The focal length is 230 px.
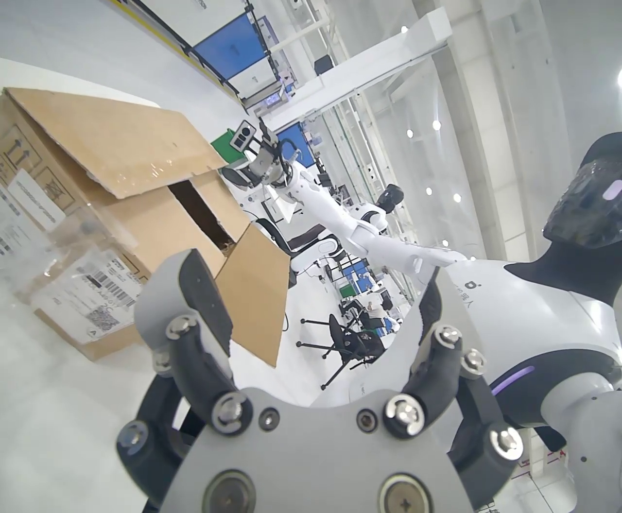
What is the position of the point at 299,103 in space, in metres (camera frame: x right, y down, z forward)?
(-0.394, -3.262, 4.854)

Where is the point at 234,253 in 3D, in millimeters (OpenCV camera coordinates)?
(-129, -4, 362)

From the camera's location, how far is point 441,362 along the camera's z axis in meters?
0.071

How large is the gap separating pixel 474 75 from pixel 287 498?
5530mm

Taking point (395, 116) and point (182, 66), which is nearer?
point (182, 66)

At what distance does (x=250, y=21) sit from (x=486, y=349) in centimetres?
414.6

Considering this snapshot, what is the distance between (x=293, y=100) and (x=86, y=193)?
5.693 meters

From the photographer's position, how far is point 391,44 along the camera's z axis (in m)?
4.101

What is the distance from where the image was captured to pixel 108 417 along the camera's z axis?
25.2 centimetres

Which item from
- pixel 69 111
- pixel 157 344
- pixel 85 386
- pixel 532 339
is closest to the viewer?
pixel 157 344

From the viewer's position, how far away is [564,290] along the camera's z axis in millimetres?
335

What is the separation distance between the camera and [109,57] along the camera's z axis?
4.895 ft

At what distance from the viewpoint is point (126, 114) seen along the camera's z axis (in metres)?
0.258

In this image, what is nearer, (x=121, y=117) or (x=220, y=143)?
(x=121, y=117)

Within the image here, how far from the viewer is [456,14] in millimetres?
3372

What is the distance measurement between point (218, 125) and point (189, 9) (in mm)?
1192

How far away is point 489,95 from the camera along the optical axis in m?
3.815

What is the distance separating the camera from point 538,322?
0.301m

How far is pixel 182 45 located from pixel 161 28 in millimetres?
407

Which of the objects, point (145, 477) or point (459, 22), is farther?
point (459, 22)

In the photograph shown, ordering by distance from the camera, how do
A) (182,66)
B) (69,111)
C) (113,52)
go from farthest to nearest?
(182,66)
(113,52)
(69,111)

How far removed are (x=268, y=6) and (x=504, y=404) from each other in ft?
21.378

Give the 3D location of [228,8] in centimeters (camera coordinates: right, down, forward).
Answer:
(-103.9, -287.1, 246.0)
